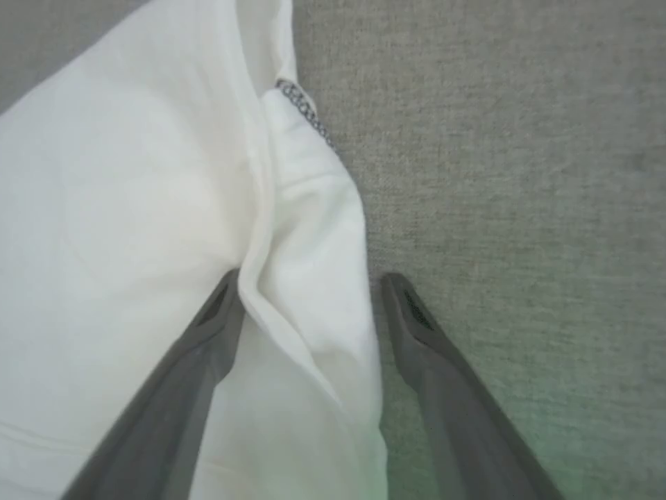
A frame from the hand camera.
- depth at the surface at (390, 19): 11.0cm
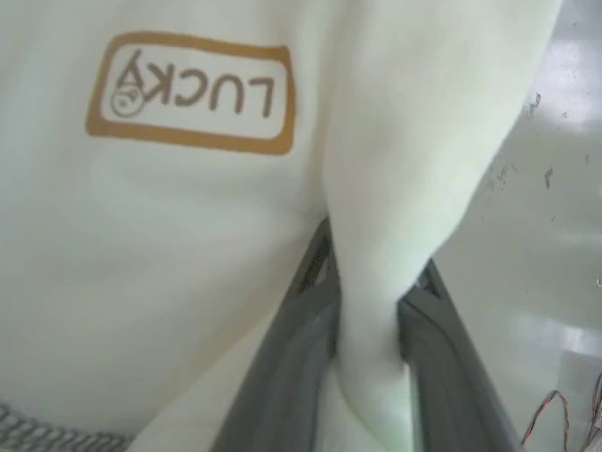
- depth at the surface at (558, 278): 124.0cm
